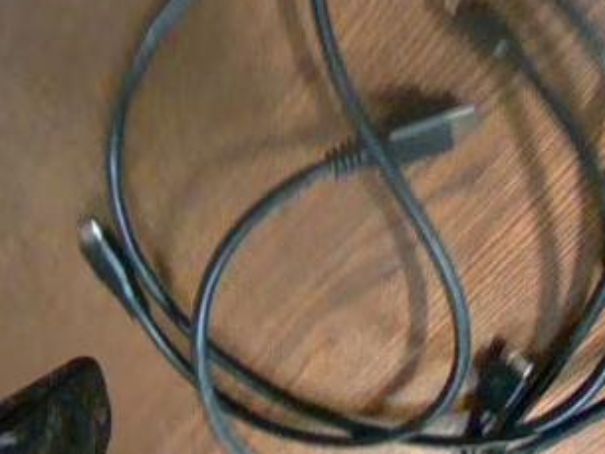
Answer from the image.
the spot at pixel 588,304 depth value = 23.2 cm
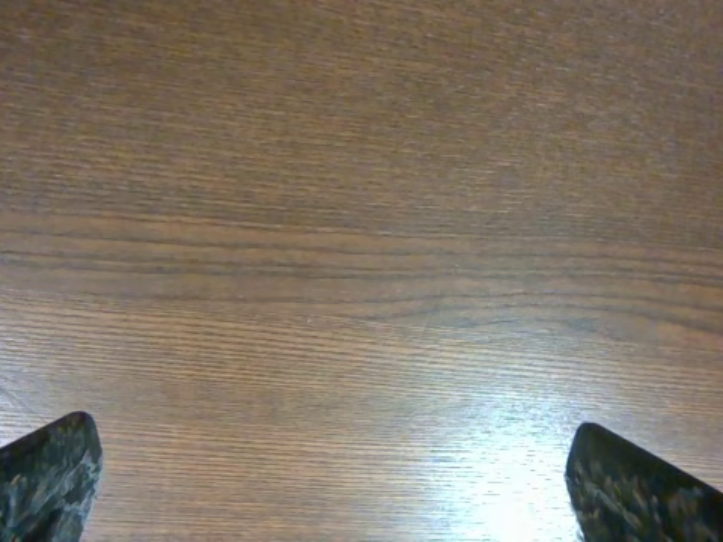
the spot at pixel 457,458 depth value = 21.7 cm
